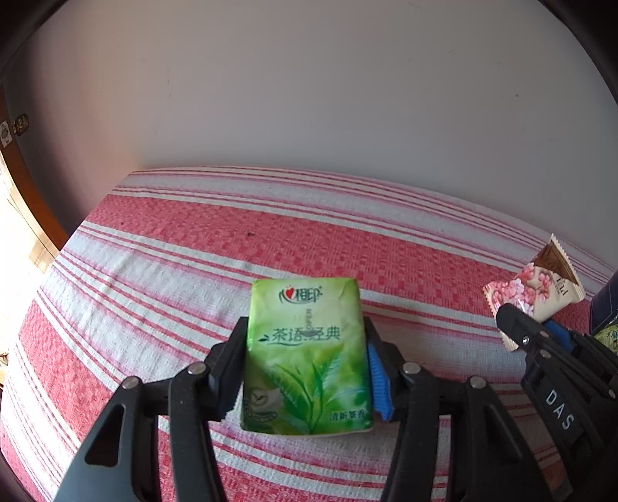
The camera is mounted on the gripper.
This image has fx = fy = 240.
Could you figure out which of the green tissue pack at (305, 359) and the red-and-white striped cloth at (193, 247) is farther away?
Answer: the red-and-white striped cloth
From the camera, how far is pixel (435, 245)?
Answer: about 16.6 cm
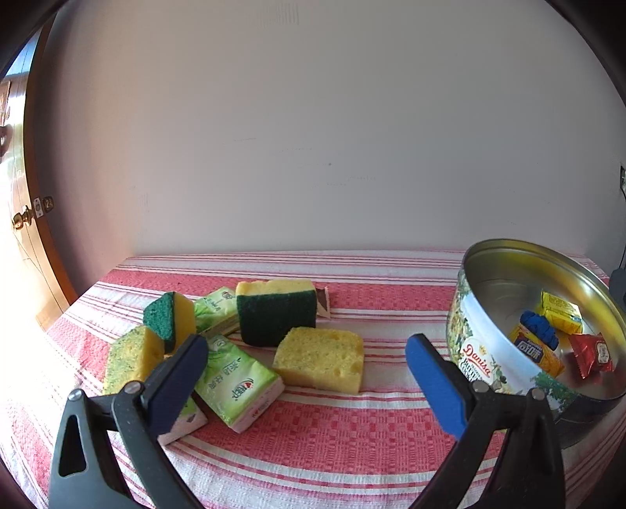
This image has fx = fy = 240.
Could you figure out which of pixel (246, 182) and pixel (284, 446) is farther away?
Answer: pixel (246, 182)
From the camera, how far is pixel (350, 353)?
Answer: about 17.5 cm
